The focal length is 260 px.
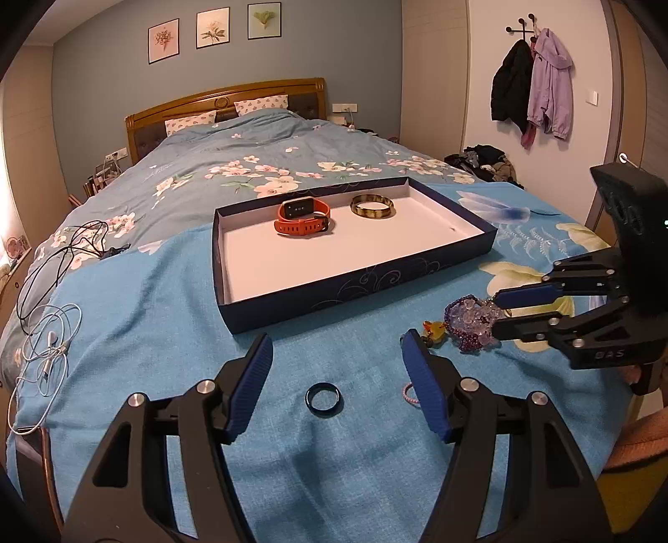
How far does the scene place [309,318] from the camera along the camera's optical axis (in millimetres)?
201

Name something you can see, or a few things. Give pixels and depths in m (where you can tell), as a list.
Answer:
- dark ring (325,399)
- small pink band (407,393)
- orange watch (303,217)
- black cable (63,251)
- navy tray (376,278): 0.212 m
- brown-gold bangle (373,207)

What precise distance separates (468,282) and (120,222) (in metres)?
0.934

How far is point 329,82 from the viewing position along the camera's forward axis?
75.54 inches

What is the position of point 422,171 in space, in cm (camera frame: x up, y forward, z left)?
(33.4, 80.5, -29.2)

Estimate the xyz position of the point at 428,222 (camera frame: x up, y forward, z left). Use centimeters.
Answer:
(6.3, 32.9, -12.3)

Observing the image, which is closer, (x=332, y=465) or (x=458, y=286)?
(x=332, y=465)

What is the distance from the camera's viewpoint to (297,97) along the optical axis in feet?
5.938

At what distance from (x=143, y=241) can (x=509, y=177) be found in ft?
6.294

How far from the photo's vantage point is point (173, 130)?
1503 millimetres

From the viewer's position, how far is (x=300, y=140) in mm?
1211

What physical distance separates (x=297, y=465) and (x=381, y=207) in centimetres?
32.7

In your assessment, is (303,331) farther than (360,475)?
Yes

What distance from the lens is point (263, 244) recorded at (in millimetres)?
284

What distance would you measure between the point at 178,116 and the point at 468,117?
235.2 centimetres

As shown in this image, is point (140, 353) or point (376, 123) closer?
point (140, 353)

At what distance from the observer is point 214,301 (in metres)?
0.213

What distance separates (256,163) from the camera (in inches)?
31.97
